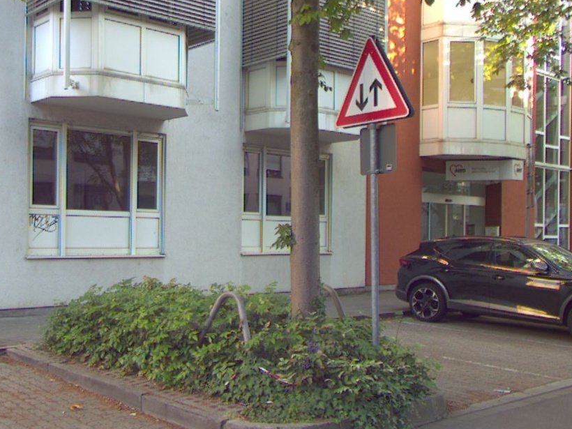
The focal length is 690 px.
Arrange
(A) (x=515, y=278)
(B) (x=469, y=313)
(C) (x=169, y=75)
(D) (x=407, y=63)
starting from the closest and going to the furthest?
(D) (x=407, y=63), (C) (x=169, y=75), (A) (x=515, y=278), (B) (x=469, y=313)

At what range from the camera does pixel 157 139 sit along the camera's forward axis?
12289 mm

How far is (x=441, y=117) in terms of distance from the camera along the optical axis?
1848cm

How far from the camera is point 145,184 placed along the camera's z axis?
1396cm

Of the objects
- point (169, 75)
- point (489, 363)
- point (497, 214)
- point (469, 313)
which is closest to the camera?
point (489, 363)

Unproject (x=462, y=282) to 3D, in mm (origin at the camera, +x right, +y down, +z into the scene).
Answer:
(2941, 1144, 12732)

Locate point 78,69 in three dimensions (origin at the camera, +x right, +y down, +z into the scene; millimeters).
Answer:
(-3053, -2075, 9821)

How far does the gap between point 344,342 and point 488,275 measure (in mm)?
6739

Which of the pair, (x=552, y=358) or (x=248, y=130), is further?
(x=248, y=130)

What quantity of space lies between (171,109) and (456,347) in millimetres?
5743

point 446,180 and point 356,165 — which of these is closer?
point 356,165

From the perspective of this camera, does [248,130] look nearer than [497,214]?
Yes

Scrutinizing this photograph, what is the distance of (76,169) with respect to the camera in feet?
46.6

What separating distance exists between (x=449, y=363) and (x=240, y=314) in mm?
3583

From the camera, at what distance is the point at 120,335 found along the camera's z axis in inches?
264

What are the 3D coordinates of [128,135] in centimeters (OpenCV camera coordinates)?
(-276, -134, 1182)

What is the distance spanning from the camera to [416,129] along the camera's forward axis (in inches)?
741

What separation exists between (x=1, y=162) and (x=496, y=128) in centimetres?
1332

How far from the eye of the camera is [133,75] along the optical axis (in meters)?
10.4

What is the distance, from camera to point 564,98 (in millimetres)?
25705

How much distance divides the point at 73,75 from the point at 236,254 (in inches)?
205

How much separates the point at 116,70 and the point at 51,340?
4.35 meters

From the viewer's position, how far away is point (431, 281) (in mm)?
13165
